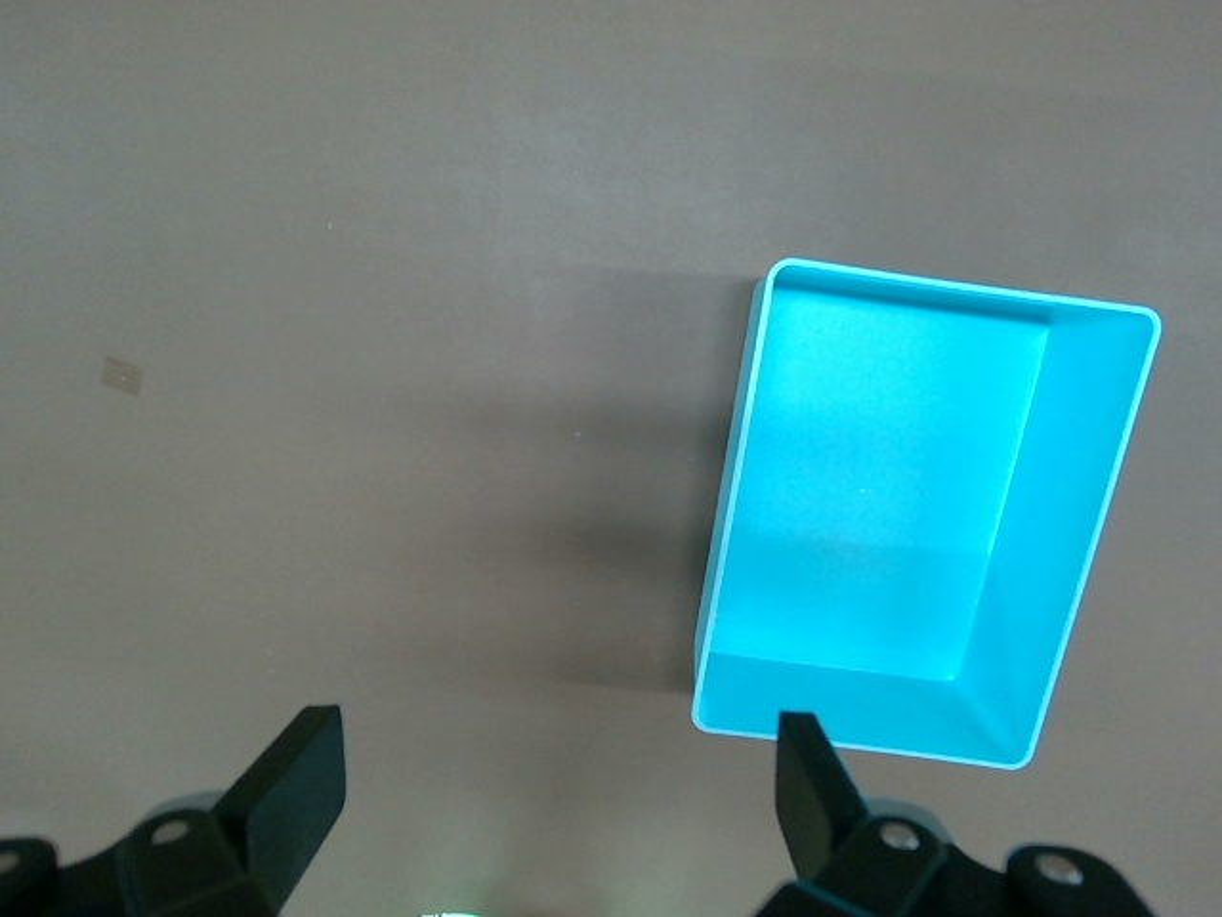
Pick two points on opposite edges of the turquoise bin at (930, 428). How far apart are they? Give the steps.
True span ~ 24.3 cm
Opposite edges: (721, 484), (1094, 548)
Apparent span = sqrt((1094 - 721)**2 + (548 - 484)**2) = 378 px
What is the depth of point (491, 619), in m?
0.603
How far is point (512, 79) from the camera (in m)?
0.506
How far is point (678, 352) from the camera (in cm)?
54.8
